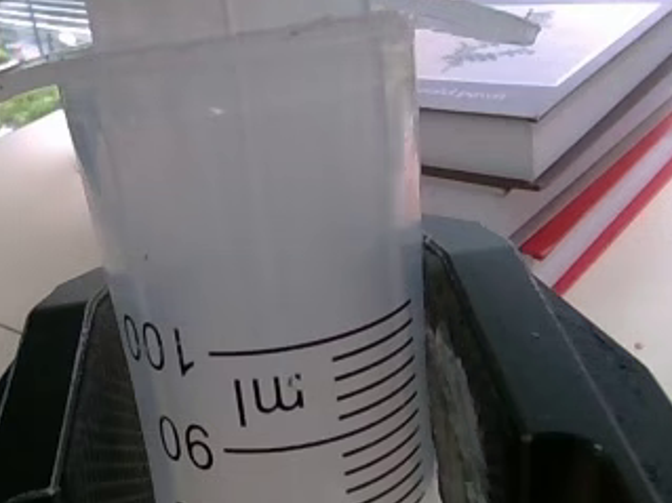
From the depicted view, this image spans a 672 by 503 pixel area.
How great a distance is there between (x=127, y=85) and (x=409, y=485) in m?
0.049

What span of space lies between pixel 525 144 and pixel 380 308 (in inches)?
11.63

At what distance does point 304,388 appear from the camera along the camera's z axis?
0.078 meters

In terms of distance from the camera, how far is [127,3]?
68mm

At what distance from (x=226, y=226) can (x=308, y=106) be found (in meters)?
0.013

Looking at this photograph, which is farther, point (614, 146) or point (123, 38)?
point (614, 146)

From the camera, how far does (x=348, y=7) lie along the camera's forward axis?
74 mm

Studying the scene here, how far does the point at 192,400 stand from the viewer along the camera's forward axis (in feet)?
0.256

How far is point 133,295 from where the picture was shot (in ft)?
0.254

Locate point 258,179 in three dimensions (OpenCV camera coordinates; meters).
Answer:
(-0.007, -0.006, 0.073)

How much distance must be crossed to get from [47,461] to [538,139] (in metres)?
0.323

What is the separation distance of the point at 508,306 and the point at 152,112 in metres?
0.035

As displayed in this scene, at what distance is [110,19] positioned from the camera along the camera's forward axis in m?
0.069

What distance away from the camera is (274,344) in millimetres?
76

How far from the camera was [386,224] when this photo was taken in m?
0.079

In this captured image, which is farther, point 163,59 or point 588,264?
point 588,264

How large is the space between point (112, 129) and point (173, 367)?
23 millimetres

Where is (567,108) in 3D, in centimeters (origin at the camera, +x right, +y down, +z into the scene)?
(9.6, -6.1, 37.2)

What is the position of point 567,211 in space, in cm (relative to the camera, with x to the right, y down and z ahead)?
(10.5, -1.9, 40.6)

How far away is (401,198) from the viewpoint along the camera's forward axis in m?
0.081

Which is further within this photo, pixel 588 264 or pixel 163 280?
pixel 588 264
